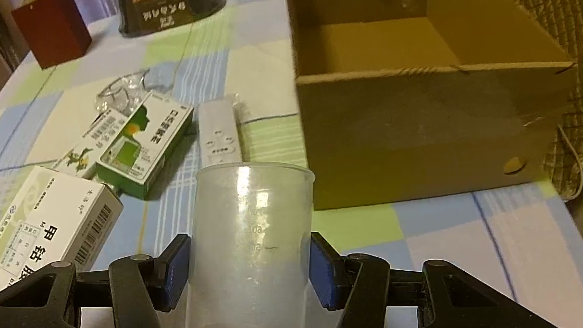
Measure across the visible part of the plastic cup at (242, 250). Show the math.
Physical size: about 4.0 cm
Opposite edges: (191, 247), (308, 254)
Size in the image = sqrt((308 - 191)^2 + (254 - 247)^2) = 117 px
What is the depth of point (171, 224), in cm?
31.3
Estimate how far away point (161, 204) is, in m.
0.33
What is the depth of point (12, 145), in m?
0.47
